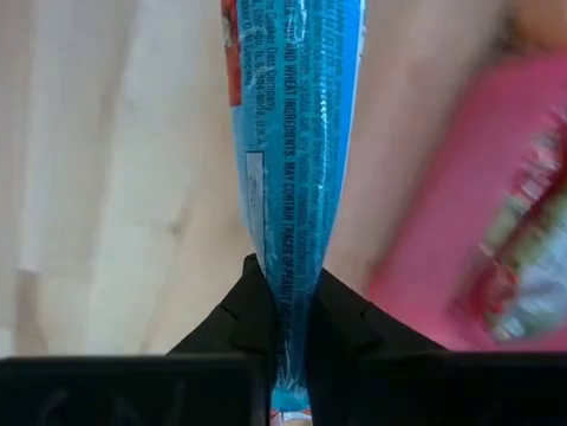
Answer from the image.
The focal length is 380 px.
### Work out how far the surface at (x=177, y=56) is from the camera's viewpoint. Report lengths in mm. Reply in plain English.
The depth is 184 millimetres.

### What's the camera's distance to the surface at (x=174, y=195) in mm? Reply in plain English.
Somewhere near 210 millimetres.

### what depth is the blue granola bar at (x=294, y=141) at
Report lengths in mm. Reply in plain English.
I'd say 67 millimetres.

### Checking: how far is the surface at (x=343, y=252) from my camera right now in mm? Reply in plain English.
About 239 millimetres from the camera.

